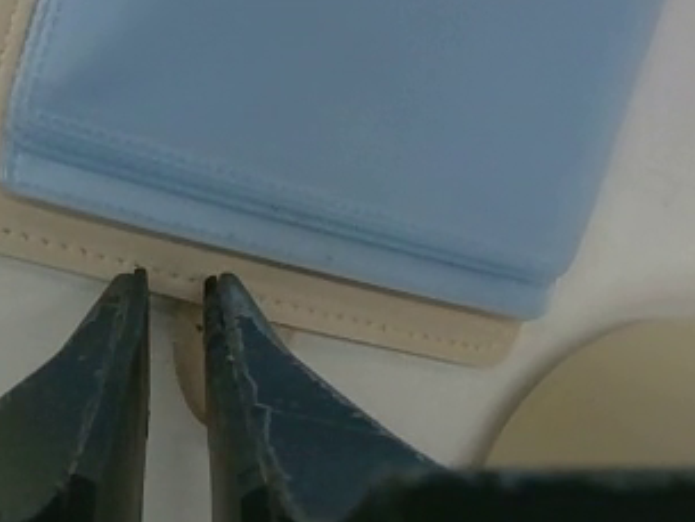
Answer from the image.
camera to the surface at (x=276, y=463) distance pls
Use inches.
3.1 inches.

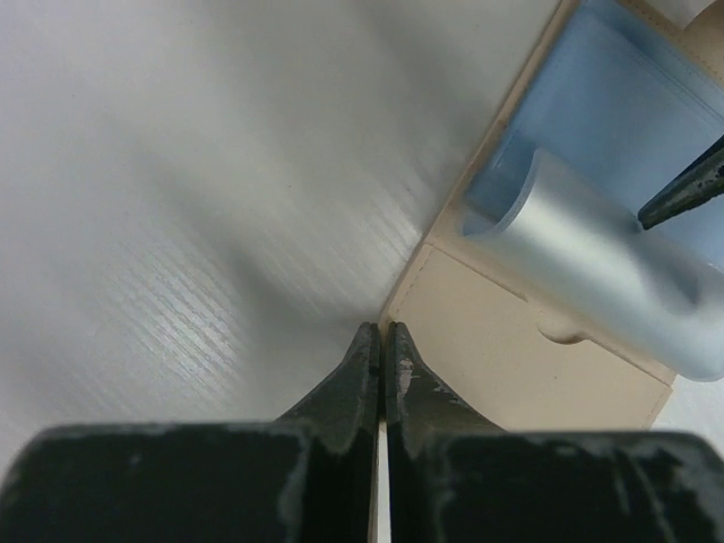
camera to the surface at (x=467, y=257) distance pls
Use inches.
6.0 inches.

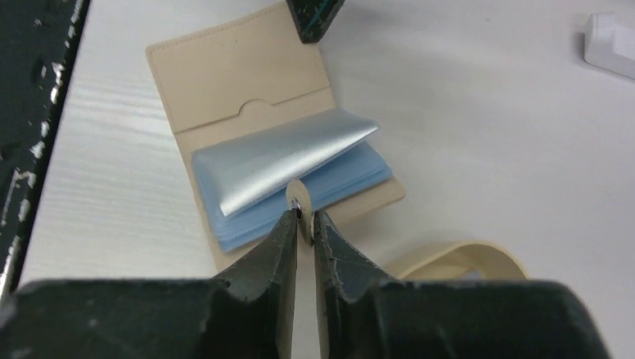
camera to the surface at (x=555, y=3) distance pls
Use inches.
12.0 inches.

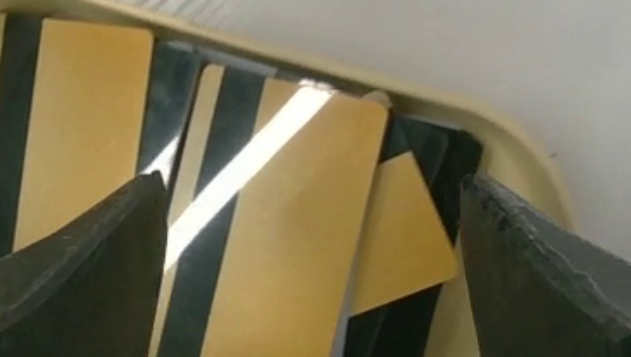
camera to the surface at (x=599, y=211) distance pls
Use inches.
8.6 inches.

